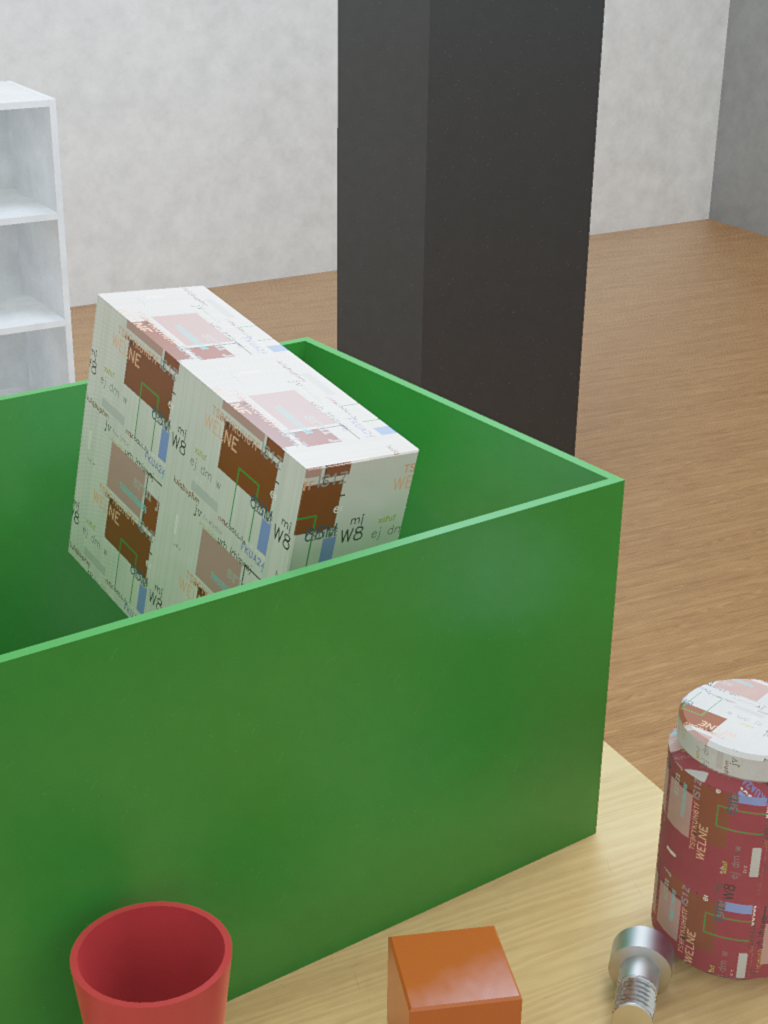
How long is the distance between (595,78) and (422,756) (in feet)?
7.103

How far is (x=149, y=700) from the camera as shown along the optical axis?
0.666 m

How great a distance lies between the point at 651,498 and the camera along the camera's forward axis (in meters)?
3.225

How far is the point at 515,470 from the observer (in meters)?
0.865

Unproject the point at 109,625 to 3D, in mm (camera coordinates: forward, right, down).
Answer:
(646, -115, 47)

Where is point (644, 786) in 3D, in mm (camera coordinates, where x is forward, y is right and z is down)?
(934, 157, 166)

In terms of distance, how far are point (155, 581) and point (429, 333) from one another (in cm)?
195.8

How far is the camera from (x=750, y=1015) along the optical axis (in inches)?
29.63

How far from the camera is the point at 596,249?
5.192m

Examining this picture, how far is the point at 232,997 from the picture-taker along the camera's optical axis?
2.485ft

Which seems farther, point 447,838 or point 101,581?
point 101,581

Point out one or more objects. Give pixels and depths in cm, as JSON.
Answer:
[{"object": "block", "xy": [451, 979], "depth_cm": 69.7}, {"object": "box", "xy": [219, 456], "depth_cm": 77.3}]

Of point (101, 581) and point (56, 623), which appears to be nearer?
point (101, 581)

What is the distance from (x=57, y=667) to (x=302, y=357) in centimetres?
42.8

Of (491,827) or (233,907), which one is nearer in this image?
(233,907)

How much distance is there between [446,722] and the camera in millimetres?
783

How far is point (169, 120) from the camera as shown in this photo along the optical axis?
4434 millimetres

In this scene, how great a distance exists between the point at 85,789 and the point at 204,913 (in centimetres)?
7.7
